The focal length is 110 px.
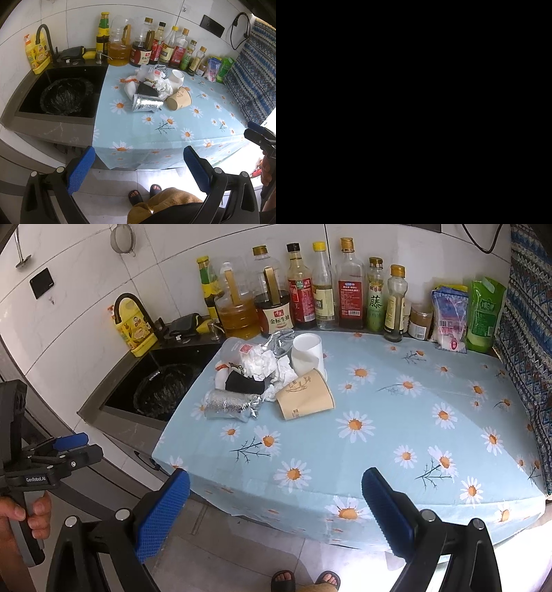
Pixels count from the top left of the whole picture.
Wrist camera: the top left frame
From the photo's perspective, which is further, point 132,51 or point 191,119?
point 132,51

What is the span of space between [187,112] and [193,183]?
1.16 m

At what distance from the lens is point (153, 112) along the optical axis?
1.218 ft

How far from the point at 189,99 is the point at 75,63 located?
583mm

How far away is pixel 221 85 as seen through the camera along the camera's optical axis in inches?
25.50

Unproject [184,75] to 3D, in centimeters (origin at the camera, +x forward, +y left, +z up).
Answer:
(57.5, -26.9, 21.2)

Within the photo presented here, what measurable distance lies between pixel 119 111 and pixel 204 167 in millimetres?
311

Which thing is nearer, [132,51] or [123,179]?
[132,51]

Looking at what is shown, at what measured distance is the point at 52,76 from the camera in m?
0.48

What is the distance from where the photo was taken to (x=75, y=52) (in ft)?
1.58

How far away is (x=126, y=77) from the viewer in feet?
1.52

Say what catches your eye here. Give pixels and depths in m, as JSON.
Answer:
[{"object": "black bin bag", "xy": [65, 96], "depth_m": 0.527}]

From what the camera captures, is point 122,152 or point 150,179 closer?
point 122,152

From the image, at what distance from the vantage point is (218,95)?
1.772ft

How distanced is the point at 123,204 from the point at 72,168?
1129 mm

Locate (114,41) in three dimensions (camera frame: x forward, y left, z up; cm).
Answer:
(41.2, 10.7, 31.6)

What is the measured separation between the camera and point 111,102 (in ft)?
1.21

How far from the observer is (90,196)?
0.78 meters
